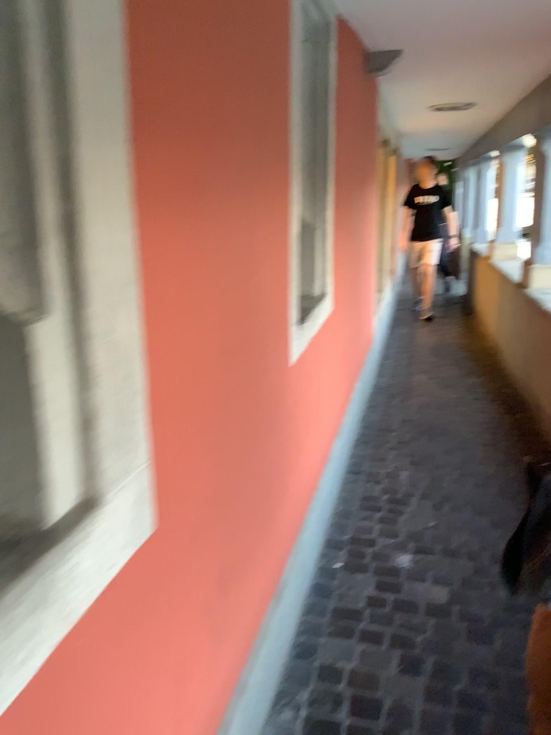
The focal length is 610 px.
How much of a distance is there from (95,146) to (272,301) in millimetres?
859

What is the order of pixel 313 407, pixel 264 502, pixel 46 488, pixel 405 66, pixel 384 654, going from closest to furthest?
pixel 46 488, pixel 264 502, pixel 384 654, pixel 313 407, pixel 405 66

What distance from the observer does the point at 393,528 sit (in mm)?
2607

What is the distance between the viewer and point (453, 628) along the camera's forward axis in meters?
1.98

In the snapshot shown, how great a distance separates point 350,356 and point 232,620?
2.28 m

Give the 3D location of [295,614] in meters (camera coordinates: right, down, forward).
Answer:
(0.07, 0.85, 2.02)

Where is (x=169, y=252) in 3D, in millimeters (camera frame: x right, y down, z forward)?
(-160, -163, 930)

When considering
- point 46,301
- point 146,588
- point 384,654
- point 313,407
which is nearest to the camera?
point 46,301

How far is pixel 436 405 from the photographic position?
13.6ft

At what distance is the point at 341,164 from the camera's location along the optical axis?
10.8ft

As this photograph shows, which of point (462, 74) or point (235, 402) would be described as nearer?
point (235, 402)

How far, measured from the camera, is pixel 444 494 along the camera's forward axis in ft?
9.49

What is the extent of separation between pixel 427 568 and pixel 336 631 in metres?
0.50

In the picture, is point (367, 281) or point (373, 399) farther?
point (373, 399)

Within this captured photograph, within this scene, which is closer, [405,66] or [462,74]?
[405,66]

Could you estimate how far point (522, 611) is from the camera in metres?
2.01

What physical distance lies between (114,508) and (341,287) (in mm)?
2681

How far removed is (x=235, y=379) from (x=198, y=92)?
0.57 metres

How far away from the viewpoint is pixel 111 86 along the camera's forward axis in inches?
29.2

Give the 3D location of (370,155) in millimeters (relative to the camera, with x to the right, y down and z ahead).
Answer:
(557, -1187, 3545)

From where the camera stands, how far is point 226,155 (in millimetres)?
1132

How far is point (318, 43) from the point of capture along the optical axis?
7.44 feet

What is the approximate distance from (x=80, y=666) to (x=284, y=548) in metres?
1.18
